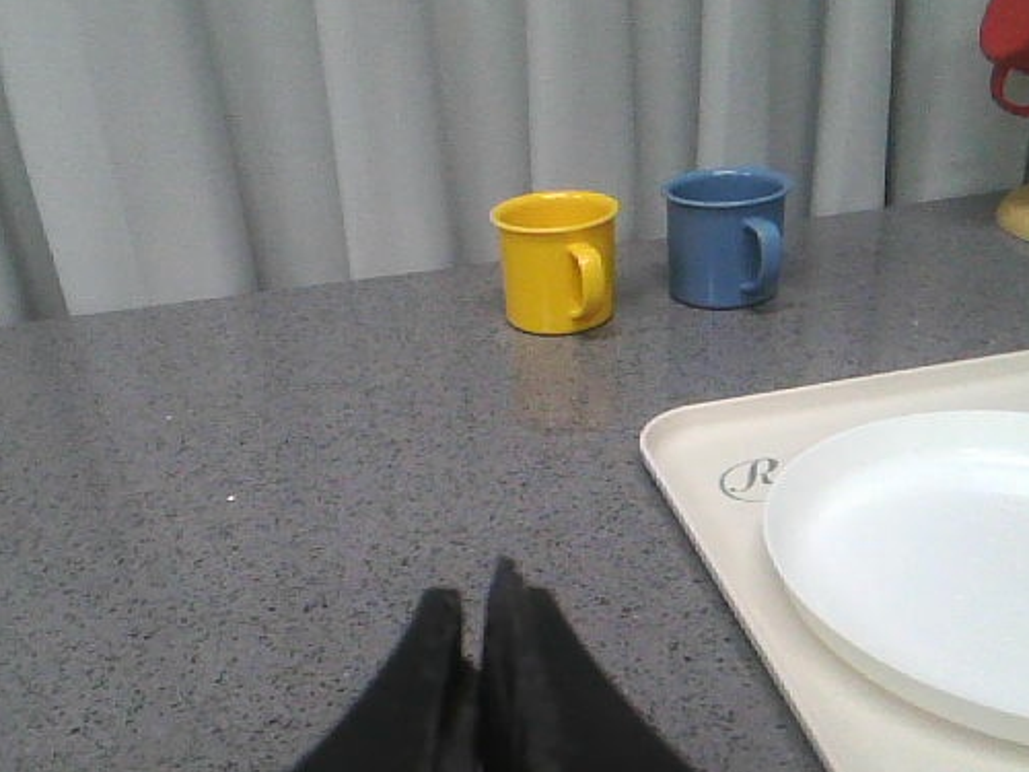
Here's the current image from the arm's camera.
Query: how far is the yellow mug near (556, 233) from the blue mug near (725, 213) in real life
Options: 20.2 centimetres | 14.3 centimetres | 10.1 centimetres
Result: 10.1 centimetres
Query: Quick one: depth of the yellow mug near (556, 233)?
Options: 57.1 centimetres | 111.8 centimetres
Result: 57.1 centimetres
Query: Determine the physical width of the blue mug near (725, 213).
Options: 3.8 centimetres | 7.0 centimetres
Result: 7.0 centimetres
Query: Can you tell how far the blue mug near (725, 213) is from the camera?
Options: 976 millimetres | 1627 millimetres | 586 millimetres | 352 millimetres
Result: 586 millimetres
